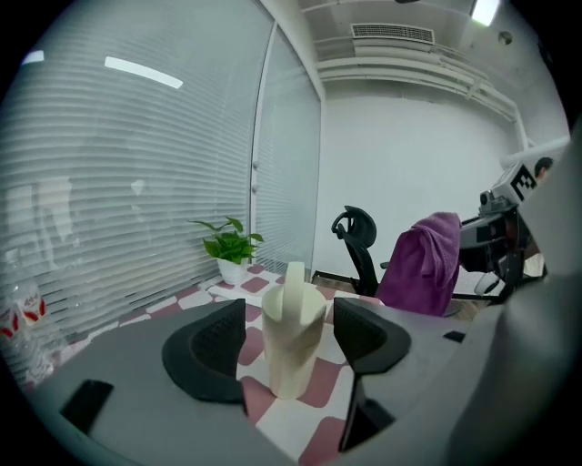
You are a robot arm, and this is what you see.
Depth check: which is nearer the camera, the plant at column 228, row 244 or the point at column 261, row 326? The point at column 261, row 326
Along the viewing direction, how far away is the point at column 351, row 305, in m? About 0.075 meters
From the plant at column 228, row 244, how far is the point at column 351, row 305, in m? About 0.412 meters
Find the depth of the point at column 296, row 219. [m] About 1.134 meters
